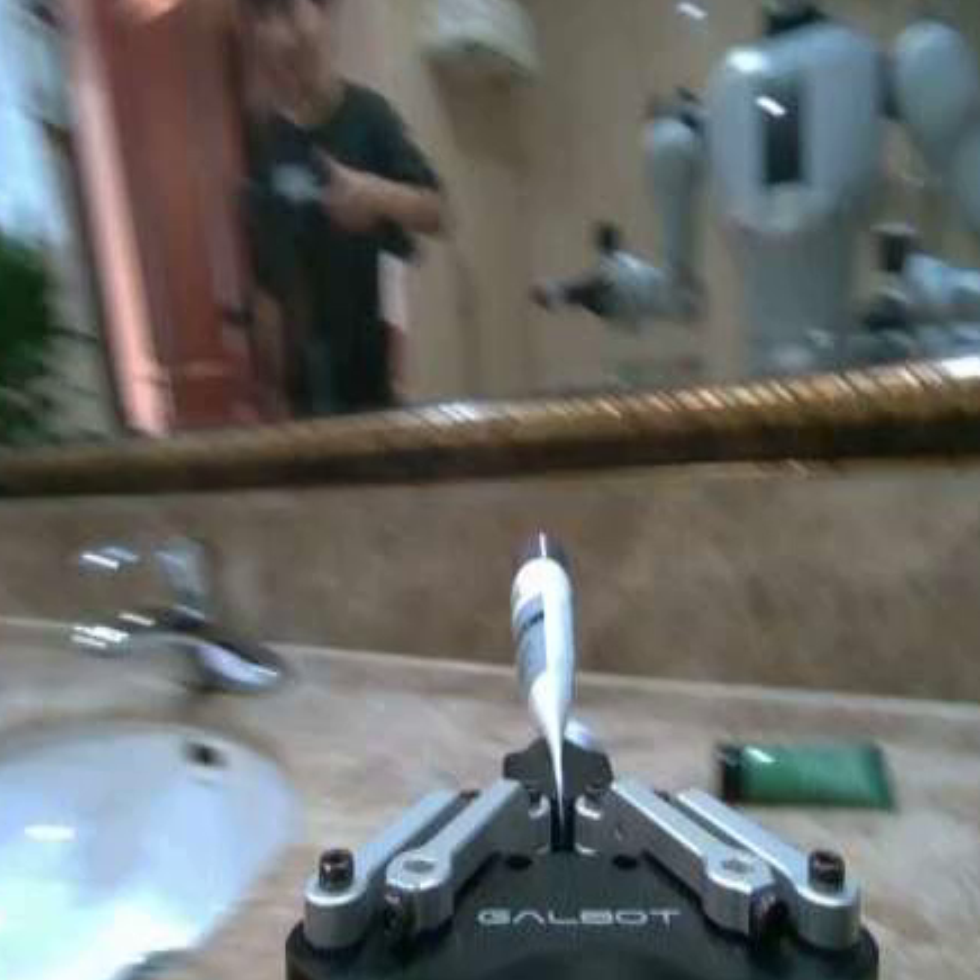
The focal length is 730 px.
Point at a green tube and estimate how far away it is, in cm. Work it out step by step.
Position in the image: (821, 776)
Edges: (718, 776), (886, 776)
Size in pixels = 886 - 718 = 168 px
True size ≈ 9.7 cm
Distance = focal length * true size / size in pixels = 730 * 9.7 / 168 = 42.1 cm
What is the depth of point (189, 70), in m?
2.44
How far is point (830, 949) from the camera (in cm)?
12.2
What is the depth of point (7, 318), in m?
1.26
